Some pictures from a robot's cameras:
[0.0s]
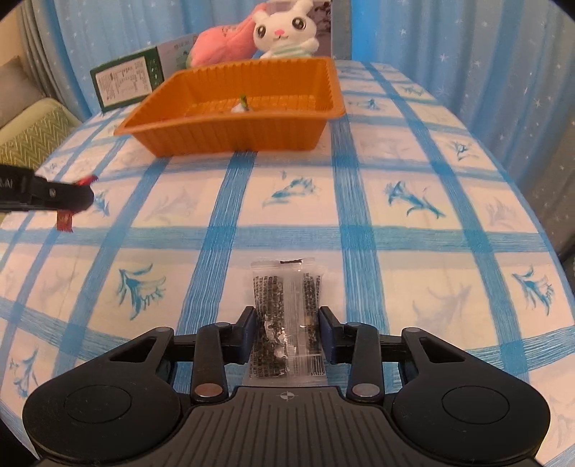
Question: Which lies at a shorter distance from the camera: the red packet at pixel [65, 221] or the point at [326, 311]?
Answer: The point at [326, 311]

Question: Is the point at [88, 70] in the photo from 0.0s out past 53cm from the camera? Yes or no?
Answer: Yes

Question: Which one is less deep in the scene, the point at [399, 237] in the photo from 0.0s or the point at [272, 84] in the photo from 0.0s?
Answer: The point at [399, 237] in the photo from 0.0s

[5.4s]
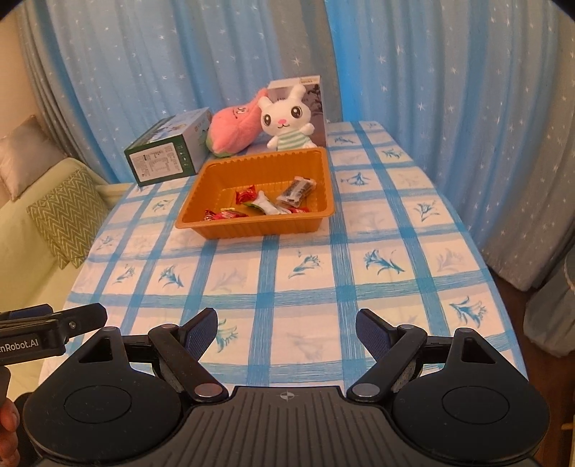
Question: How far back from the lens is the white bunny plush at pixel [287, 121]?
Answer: Around 57.2cm

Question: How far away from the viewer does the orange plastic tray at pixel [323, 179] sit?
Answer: Around 47.6cm

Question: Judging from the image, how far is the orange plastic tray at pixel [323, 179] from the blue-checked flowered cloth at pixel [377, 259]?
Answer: Around 17.6cm

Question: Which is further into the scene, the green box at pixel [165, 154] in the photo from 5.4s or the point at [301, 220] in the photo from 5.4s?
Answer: The green box at pixel [165, 154] in the photo from 5.4s

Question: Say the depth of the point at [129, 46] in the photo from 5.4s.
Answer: Around 72.3cm

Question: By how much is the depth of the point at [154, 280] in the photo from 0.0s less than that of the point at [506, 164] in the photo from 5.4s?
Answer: 51.9cm

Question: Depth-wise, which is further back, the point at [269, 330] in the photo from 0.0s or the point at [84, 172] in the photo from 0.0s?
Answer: The point at [84, 172] in the photo from 0.0s

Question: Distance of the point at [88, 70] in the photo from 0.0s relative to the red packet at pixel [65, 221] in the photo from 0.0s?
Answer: Around 132.7cm

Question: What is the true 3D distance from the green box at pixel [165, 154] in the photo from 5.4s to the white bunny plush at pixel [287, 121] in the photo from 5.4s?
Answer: Around 33.8cm

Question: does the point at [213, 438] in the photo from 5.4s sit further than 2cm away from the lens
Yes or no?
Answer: Yes

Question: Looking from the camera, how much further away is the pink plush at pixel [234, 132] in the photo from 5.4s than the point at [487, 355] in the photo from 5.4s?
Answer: Around 60.0cm

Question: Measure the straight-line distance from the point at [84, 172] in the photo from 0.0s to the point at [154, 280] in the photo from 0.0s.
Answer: Around 28.4cm

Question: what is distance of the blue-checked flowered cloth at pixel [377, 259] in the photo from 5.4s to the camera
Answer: Around 40.3cm

